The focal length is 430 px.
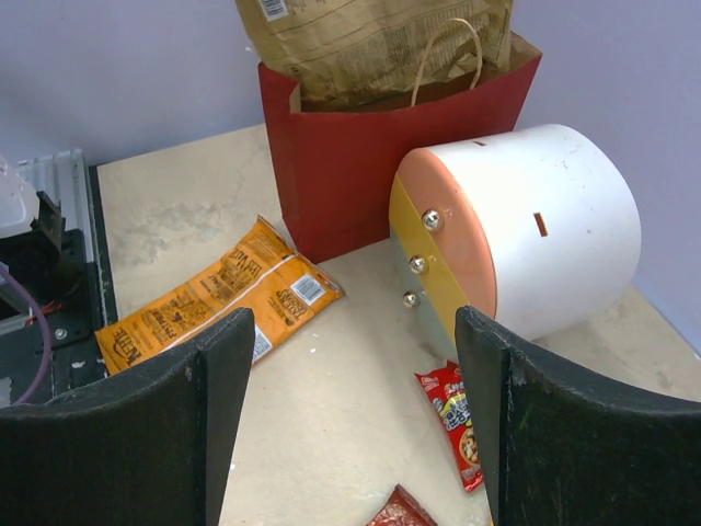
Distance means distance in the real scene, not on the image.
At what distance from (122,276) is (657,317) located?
0.78 meters

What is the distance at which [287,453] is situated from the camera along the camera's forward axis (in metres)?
0.49

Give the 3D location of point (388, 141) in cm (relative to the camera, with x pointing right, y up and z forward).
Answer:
(3.3, 13.7, 46.5)

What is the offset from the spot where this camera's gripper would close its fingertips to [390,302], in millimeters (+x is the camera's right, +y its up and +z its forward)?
(47, -32, 460)

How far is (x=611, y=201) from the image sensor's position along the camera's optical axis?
15.75 inches

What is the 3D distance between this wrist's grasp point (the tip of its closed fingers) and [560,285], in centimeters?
31.0

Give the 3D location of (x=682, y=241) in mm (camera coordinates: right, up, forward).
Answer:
(430, 36, 562)

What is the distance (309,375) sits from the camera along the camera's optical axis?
0.55 m

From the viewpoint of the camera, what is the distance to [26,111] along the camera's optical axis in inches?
26.77

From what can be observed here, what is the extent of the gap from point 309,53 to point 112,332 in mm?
417

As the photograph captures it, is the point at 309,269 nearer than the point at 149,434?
No

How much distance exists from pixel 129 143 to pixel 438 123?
605 mm

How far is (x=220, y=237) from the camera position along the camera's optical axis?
2.207 feet

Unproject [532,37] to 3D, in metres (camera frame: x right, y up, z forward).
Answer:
(0.282, 0.372, 0.686)

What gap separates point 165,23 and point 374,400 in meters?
0.65

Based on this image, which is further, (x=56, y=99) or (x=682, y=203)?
(x=56, y=99)

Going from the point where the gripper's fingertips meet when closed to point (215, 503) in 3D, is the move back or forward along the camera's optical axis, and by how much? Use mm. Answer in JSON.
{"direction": "back", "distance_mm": 41}

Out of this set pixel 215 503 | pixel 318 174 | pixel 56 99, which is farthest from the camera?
pixel 56 99

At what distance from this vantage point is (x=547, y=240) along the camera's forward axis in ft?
1.25

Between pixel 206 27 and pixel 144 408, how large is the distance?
0.77 meters

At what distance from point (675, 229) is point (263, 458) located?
0.60 meters

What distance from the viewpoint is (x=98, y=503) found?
65 mm

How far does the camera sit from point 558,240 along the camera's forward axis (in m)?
0.38

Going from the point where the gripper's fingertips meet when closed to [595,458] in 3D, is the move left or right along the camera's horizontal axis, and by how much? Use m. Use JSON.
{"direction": "right", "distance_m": 0.036}

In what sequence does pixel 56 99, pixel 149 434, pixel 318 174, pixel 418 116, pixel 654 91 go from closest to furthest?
pixel 149 434 < pixel 418 116 < pixel 318 174 < pixel 654 91 < pixel 56 99

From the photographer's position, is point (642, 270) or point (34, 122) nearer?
point (642, 270)

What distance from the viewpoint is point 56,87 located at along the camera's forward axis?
669mm
